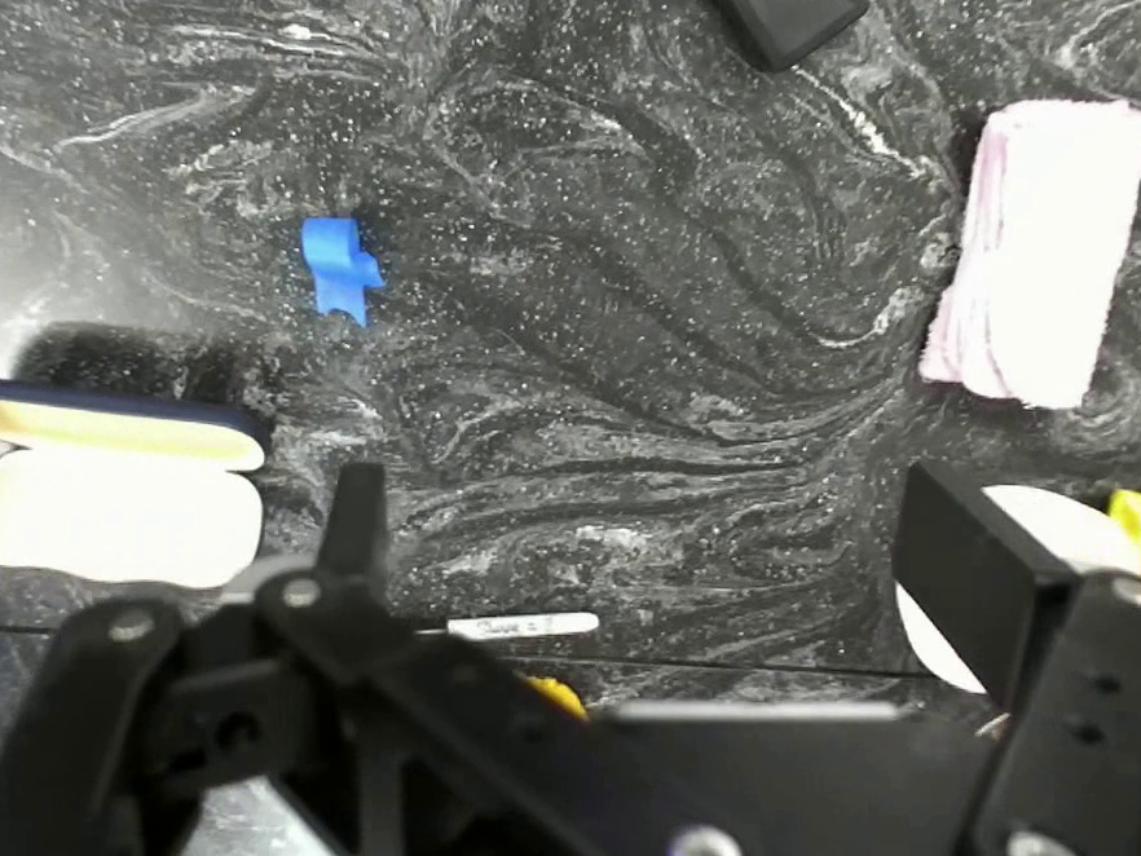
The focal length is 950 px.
1. Check whether the towel at 1043,250 measures more than 4 cm from side to side. Return a boolean.
true
2. how long is the thing, the towel at 1043,250
Roughly is fine. Reply in plain English.
close to 14 cm
